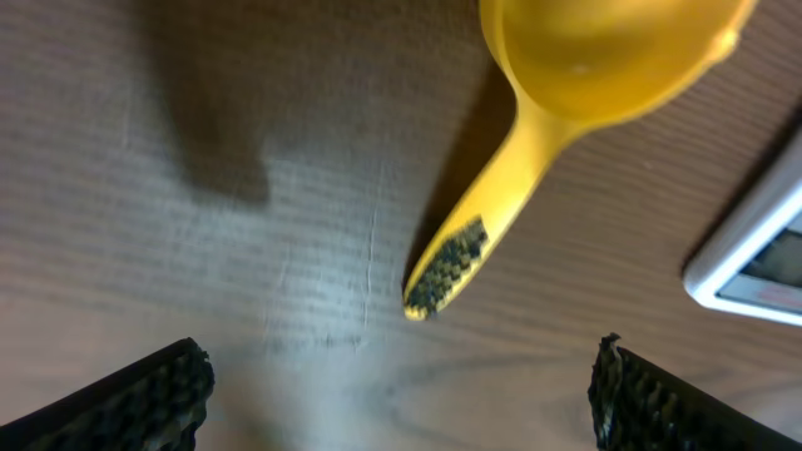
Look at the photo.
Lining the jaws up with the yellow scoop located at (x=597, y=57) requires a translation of 5.9 cm to the right and 6.4 cm up.
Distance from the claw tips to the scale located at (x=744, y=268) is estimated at 16.0 cm.
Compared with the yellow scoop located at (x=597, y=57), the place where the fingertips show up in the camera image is lower.
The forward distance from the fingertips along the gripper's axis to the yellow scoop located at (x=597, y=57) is 6.3 cm.
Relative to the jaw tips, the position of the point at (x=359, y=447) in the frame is lower.
